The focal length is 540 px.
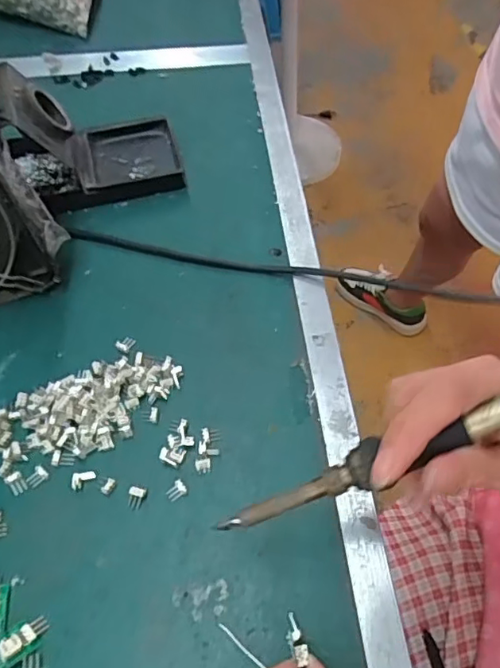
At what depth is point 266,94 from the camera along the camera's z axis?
18.79 inches

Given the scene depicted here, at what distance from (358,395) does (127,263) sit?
2.665 ft

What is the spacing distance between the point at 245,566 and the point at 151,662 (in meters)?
0.057

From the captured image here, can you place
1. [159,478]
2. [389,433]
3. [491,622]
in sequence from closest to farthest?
[389,433], [159,478], [491,622]

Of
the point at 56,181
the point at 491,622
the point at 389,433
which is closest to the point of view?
the point at 389,433

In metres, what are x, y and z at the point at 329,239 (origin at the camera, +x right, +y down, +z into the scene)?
(0.227, -0.248, 1.459)

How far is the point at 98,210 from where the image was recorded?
0.418m

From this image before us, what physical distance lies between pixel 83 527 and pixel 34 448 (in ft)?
0.175

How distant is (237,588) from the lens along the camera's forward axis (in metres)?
0.263

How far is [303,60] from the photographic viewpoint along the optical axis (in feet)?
4.821

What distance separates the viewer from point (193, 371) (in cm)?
33.3

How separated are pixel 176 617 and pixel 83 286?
8.51 inches

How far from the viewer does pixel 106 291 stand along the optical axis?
1.227 feet

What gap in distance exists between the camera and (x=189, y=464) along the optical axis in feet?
0.980

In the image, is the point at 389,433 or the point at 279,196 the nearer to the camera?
the point at 389,433

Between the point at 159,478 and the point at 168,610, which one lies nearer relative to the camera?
the point at 168,610

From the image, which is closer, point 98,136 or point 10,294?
point 10,294

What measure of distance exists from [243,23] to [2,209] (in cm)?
34.8

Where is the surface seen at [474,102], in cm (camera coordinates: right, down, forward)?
(27.1, -27.3, 62.6)

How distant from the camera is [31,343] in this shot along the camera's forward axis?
0.353 m

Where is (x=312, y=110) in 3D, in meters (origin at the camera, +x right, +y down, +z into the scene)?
(0.198, -0.652, 1.622)

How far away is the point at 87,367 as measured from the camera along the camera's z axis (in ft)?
1.115

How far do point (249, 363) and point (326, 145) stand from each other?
1359 mm
